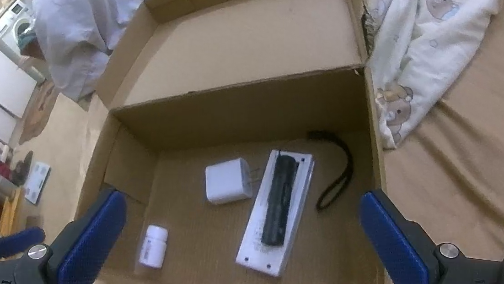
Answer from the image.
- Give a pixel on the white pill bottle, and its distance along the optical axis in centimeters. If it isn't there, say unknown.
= <152, 245>, 27.7 cm
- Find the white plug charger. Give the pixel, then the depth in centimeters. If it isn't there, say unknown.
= <227, 181>, 28.3 cm
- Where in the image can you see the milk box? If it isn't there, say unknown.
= unknown
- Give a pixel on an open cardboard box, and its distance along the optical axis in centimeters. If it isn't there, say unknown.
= <378, 161>, 16.3 cm
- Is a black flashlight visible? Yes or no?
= yes
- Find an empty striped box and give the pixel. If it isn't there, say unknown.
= unknown
